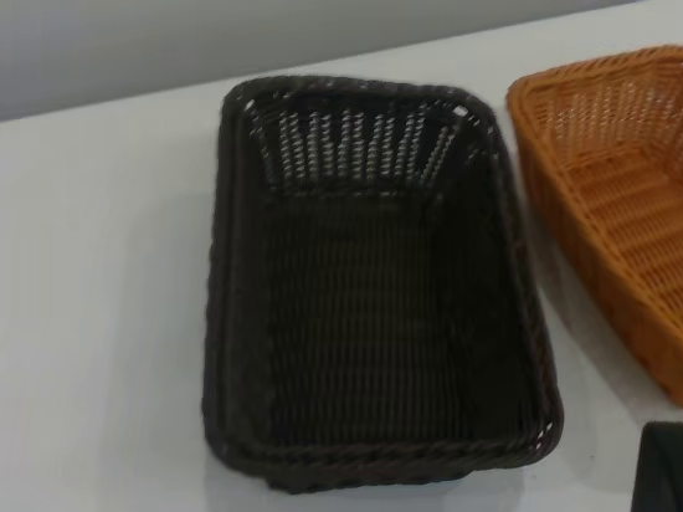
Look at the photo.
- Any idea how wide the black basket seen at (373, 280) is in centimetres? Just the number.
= 20.2
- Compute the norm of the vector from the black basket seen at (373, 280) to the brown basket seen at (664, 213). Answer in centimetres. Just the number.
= 26.6
